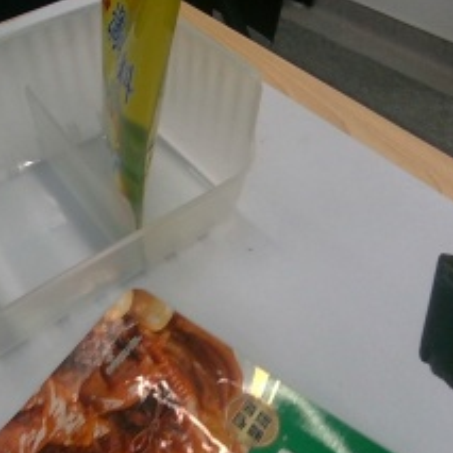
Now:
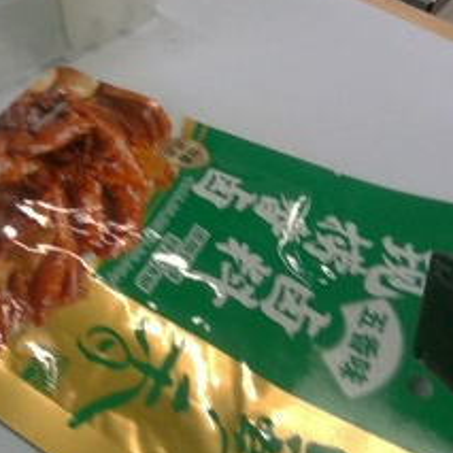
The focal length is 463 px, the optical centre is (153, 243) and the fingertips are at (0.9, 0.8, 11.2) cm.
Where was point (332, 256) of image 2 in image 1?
out of view
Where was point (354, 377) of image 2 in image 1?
out of view
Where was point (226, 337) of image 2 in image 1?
out of view
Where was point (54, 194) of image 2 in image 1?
out of view
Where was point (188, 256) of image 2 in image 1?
out of view
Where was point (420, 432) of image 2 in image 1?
out of view
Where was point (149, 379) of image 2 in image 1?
out of view
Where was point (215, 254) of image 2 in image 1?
out of view
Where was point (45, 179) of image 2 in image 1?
[115, 448]
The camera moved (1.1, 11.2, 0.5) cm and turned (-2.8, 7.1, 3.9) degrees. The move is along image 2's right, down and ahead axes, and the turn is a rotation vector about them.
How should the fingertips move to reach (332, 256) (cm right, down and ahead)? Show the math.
Match in image 1: out of view, so can't triangulate
Depth ≈ 18.5 cm
Right of the camera = (x - centre x) * depth / focal length = (332 - 153) * 18.5 / 463 = 7.2 cm
Down from the camera = (y - centre y) * depth / focal length = (256 - 243) * 18.5 / 463 = 0.5 cm
Offset = (right, down, depth) - fingertips = (7.2, 0.5, 18.5) - (0.9, 0.8, 11.2) = (6.3, -0.3, 7.3) cm
Is that point where the fingertips would close? no
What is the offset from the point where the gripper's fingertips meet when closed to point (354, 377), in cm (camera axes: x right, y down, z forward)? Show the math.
Match in image 1: out of view, so can't triangulate
Depth ≈ 15.8 cm
Right of the camera = (x - centre x) * depth / focal length = (354 - 153) * 15.8 / 463 = 6.9 cm
Down from the camera = (y - centre y) * depth / focal length = (377 - 243) * 15.8 / 463 = 4.6 cm
Offset = (right, down, depth) - fingertips = (6.9, 4.6, 15.8) - (0.9, 0.8, 11.2) = (6.0, 3.8, 4.6) cm
Is that point where the fingertips would close? no
